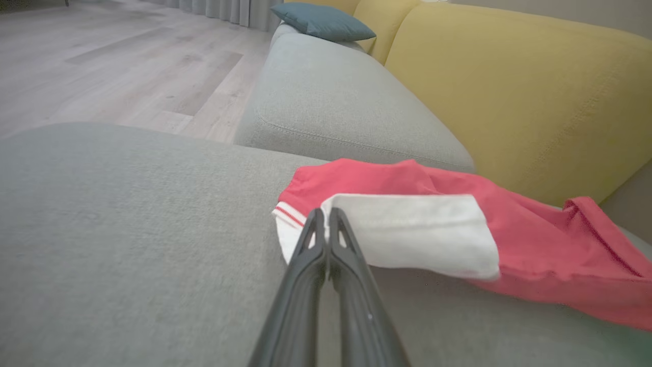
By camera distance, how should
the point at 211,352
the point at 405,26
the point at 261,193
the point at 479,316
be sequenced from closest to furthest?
the point at 211,352, the point at 479,316, the point at 261,193, the point at 405,26

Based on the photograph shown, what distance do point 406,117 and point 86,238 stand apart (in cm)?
62.8

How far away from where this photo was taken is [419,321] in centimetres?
17.8

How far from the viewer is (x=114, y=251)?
0.539 ft

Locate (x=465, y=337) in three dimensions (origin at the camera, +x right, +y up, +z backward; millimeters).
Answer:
(101, -104, -177)

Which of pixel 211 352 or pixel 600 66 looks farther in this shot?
pixel 600 66

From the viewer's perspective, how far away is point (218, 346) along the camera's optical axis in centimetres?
13.7

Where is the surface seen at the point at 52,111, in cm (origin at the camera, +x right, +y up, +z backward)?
(-97.5, 29.5, -83.1)

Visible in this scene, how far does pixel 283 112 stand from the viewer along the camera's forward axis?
49.4cm

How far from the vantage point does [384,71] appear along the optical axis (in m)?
1.08

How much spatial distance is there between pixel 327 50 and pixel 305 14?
0.51 meters

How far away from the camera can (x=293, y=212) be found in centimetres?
18.2

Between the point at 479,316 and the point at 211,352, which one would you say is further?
the point at 479,316

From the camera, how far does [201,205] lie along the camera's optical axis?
0.21m

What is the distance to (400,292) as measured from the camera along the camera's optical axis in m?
0.19

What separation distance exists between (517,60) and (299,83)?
0.53 metres

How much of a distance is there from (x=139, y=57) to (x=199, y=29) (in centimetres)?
114.1

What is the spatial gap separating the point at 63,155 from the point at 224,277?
0.21m

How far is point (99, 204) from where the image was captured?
19.1 centimetres

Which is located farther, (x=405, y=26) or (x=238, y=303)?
(x=405, y=26)

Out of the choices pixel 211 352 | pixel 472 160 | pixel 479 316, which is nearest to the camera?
pixel 211 352

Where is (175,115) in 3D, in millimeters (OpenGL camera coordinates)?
(-626, 329, -1025)

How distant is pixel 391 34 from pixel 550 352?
5.162 feet
